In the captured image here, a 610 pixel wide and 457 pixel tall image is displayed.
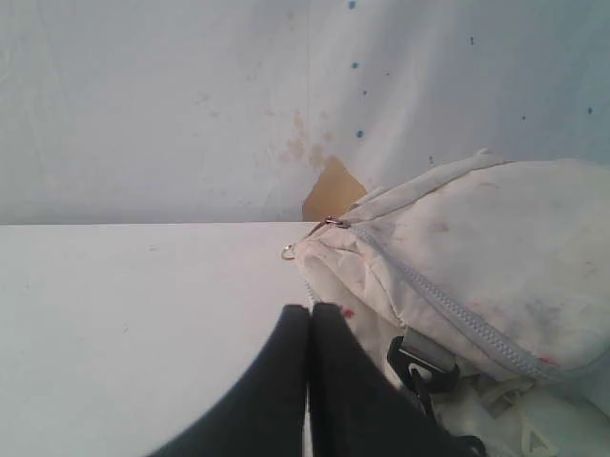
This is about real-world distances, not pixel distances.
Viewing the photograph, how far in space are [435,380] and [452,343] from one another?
0.03 metres

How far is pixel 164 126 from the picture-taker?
0.74 meters

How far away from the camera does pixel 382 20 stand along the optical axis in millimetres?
672

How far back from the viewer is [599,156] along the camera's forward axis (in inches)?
29.46

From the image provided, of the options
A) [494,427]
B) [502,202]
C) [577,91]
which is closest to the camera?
[494,427]

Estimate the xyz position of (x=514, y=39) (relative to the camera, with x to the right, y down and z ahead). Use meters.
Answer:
(0.302, -0.242, 0.680)

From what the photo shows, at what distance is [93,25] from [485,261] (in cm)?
61.9

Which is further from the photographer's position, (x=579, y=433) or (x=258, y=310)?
(x=258, y=310)

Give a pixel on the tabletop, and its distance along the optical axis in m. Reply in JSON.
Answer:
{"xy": [125, 314], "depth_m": 0.540}

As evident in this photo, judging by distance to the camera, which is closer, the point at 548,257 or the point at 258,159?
the point at 548,257

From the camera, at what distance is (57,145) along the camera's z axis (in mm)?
757

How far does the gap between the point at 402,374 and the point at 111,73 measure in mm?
614

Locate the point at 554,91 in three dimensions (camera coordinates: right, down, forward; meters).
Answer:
(0.375, -0.174, 0.709)

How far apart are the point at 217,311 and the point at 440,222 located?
0.896 feet

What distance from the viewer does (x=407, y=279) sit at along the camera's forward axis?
0.34m

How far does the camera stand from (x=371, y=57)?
0.69 m

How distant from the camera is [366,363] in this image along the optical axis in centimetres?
8.7

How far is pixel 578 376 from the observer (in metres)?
0.31

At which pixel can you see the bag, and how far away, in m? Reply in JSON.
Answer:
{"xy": [497, 257], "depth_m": 0.384}
